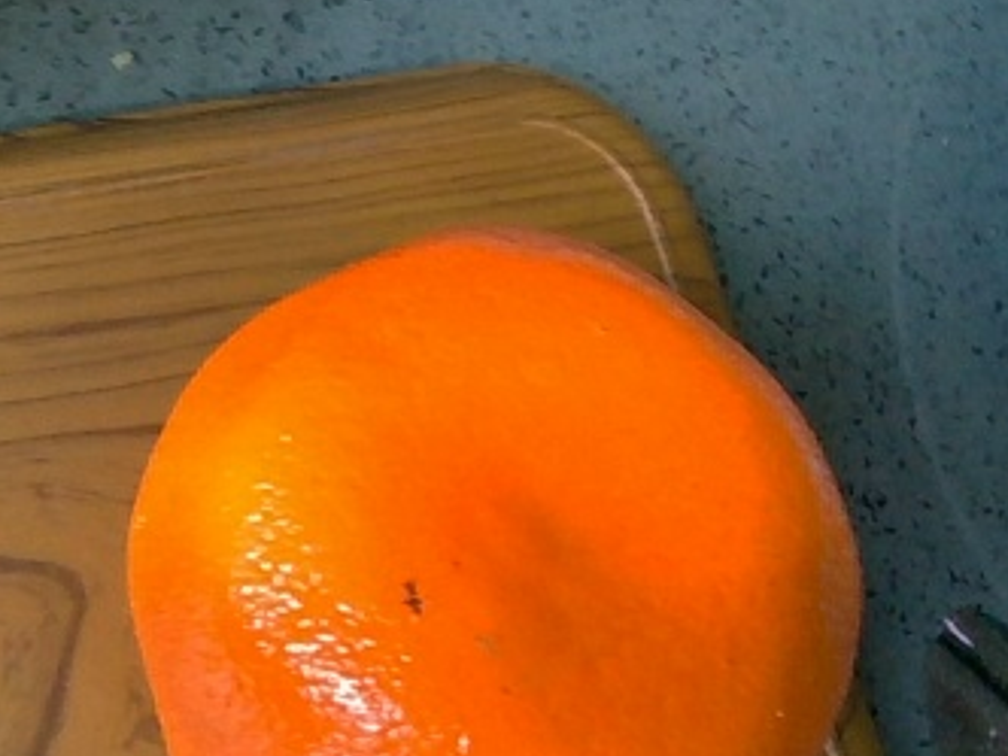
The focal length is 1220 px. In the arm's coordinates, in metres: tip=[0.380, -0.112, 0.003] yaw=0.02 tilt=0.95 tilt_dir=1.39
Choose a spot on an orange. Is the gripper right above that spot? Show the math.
Orange: pixel (493, 566)
Spot straight below the gripper: (432, 640)
Offset right in the image: about 0.006 m
Offset up in the image: about 0.006 m
Image right, in the arm's axes = (cos(yaw), sin(yaw)) = (cos(0.02), sin(0.02)) = (1.000, 0.020)
Image up, in the arm's axes = (-sin(yaw), cos(yaw)) = (-0.020, 1.000)
Move = offset right * image right + offset up * image up = 0.006 * (1.000, 0.020) + 0.006 * (-0.020, 1.000) = (0.006, 0.006) m
Target = tip + move = (0.380, -0.112) + (0.006, 0.006) = (0.386, -0.106) m
Length of the move = sqrt(0.006^2 + 0.006^2) = 0.008 m
Lined up (within 0.02 m)? 0.008 < 0.02, so yes
